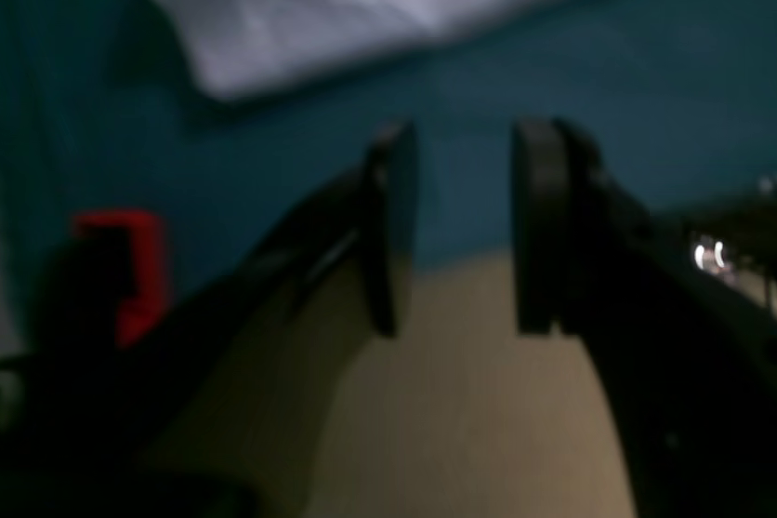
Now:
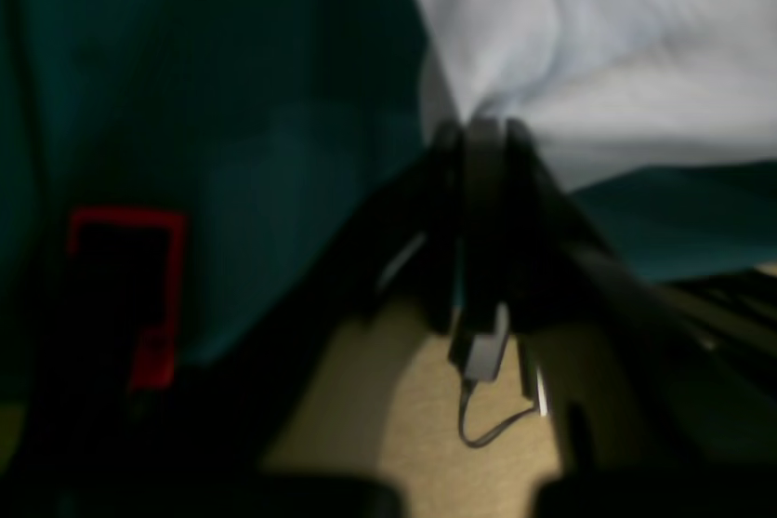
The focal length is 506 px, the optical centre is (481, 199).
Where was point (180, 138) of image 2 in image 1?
[132, 151]
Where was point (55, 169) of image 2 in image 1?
[64, 189]
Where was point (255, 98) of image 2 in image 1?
[174, 107]
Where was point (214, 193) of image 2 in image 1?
[161, 191]
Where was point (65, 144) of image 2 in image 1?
[67, 170]
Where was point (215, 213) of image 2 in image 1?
[165, 207]
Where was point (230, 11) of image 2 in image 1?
[145, 43]
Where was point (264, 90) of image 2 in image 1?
[179, 100]
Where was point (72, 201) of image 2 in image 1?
[76, 211]
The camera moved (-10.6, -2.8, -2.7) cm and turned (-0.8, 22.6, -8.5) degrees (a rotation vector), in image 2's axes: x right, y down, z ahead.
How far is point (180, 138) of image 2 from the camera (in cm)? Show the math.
In image 1: (132, 151)
Lens distortion: small
Without the rotation = (132, 151) rotated by (0.8, -22.6, 8.5) degrees = (-284, 20)
Parallax in x = -284 - 180 = -464 px
Pixels from centre = -284 - 481 = -765 px
Depth = (focal length * move right - pixels from centre * move ahead) / parallax = (506 * (-10.6) - (-765) * (-2.7)) / (-464) = (-5363.6 - 2065.5) / (-464) = -7429.1 / (-464) = 16.0 cm
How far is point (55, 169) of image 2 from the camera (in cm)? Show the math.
In image 1: (64, 189)
Lens distortion: small
Without the rotation = (64, 189) rotated by (0.8, -22.6, 8.5) degrees = (-461, 50)
Parallax in x = -461 - 55 = -516 px
Pixels from centre = -461 - 481 = -942 px
Depth = (focal length * move right - pixels from centre * move ahead) / parallax = (506 * (-10.6) - (-942) * (-2.7)) / (-516) = (-5363.6 - 2543.4) / (-516) = -7907 / (-516) = 15.3 cm
